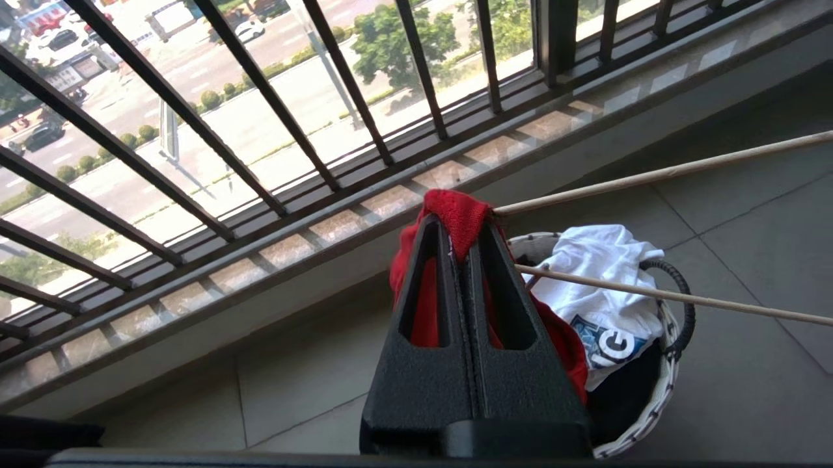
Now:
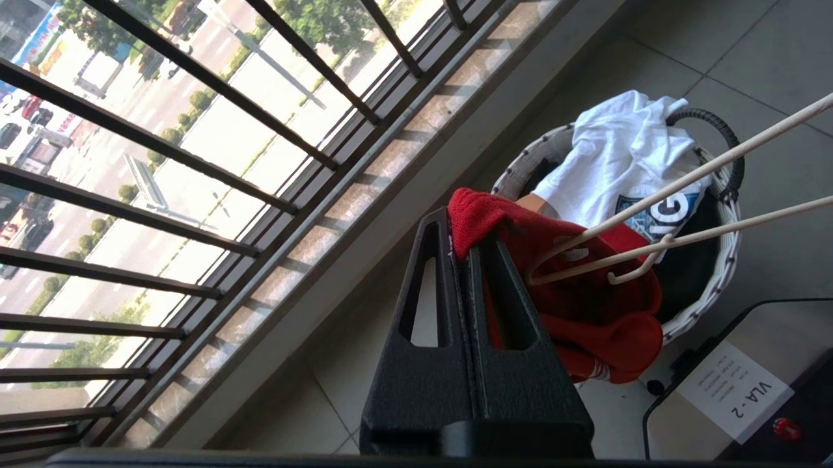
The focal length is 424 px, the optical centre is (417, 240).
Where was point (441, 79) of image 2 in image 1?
[462, 149]
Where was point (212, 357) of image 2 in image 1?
[147, 319]
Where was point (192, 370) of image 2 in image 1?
[121, 324]
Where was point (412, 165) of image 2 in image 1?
[406, 214]
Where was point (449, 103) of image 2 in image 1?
[461, 172]
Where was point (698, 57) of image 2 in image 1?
[697, 218]
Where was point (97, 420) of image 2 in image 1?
[6, 337]
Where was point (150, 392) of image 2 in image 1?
[71, 330]
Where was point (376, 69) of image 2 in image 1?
[408, 117]
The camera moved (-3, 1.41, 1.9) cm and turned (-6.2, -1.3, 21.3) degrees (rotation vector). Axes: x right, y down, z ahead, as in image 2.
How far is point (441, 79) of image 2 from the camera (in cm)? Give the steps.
Same point in image 1: (462, 149)
Lens distortion: small
With the camera's turn undone = (462, 149) rotated by (6.2, 1.3, -21.3) degrees = (427, 88)
Disparity in x = 427 − 441 = -14 px
Pixels from centre = 427 − 417 = 10 px
Depth = (focal length × move right − pixels from centre × move ahead) ÷ disparity = (424 × (-3) − 10 × 1.9) ÷ (-14) = (-1272 − 19) ÷ (-14) = -1291 ÷ (-14) = 92.2 cm
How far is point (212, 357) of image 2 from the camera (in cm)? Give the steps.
Same point in image 1: (147, 319)
Lens distortion: small
With the camera's turn undone = (147, 319) rotated by (6.2, 1.3, -21.3) degrees = (204, 359)
Disparity in x = 204 − 212 = -8 px, too small to triangulate
Depth ≈ 99.1 cm
